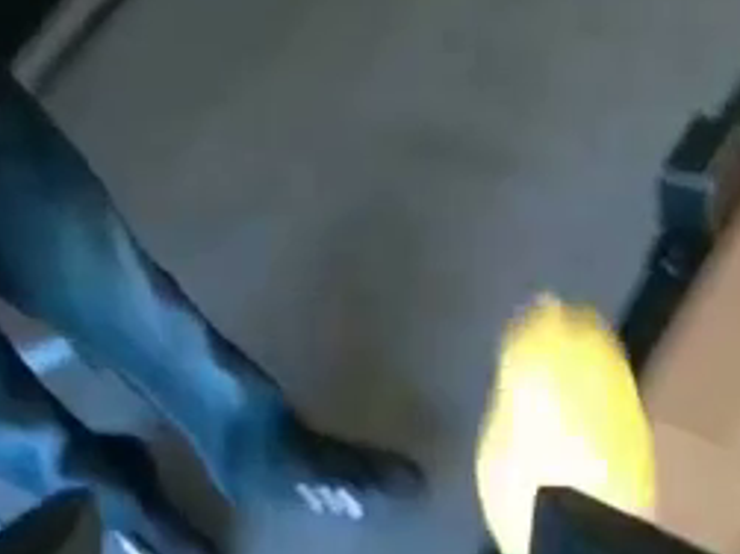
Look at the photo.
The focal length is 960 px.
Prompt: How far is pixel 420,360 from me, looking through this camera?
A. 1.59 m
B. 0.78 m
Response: A

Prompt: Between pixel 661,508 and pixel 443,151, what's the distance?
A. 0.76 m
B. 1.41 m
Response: B

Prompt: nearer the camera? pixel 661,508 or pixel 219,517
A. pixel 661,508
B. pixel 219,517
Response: A

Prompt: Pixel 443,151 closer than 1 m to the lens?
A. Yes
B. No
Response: B

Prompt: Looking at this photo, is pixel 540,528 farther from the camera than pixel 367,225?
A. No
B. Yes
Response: A

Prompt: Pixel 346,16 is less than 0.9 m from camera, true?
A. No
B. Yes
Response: A

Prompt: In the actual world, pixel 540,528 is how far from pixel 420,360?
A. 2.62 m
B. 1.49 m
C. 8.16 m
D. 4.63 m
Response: B

